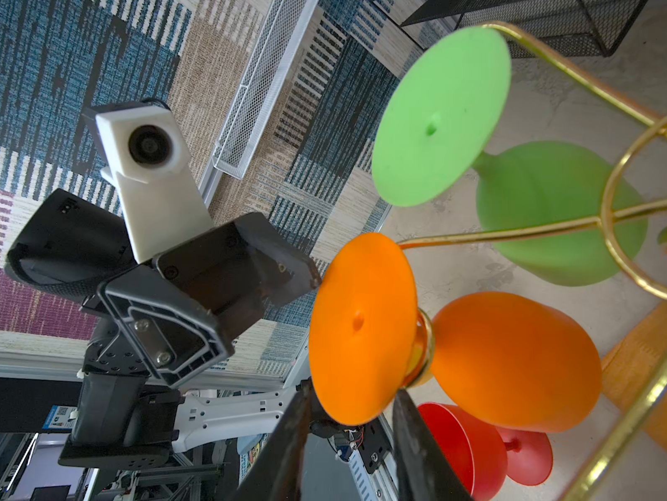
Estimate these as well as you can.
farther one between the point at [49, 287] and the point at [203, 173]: The point at [203, 173].
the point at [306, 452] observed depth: 70 centimetres.
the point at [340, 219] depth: 76 centimetres.
